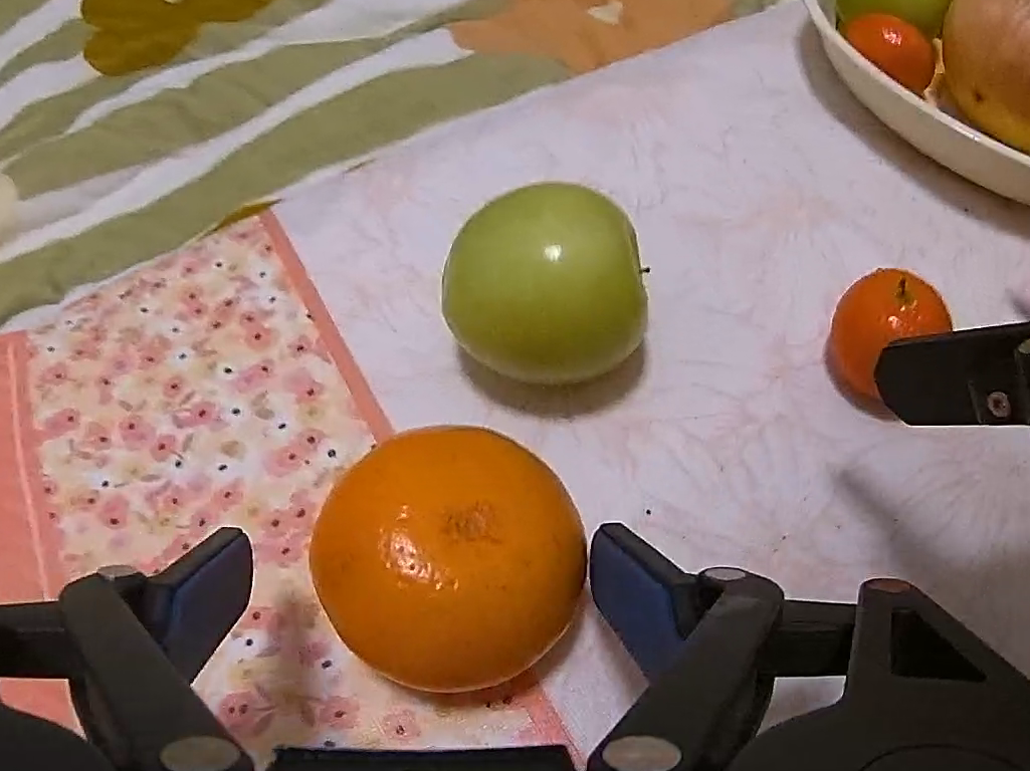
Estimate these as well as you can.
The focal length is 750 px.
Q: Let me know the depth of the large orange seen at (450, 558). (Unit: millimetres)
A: 139
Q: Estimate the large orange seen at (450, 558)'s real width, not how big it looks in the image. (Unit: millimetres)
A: 56
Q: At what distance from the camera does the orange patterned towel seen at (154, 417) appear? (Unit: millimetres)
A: 233
